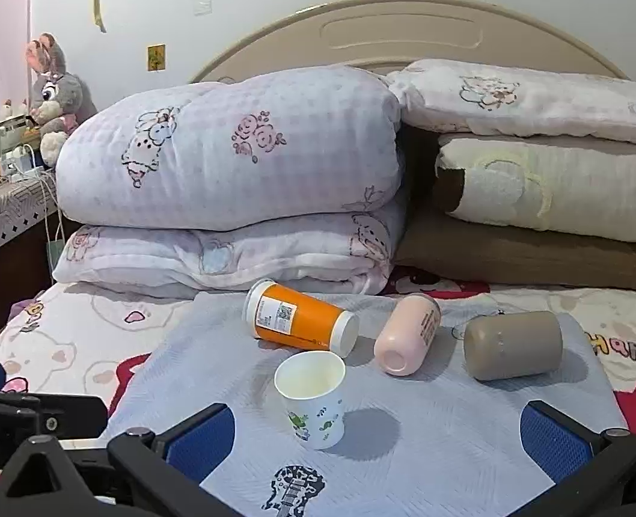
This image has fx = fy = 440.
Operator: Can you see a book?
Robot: No
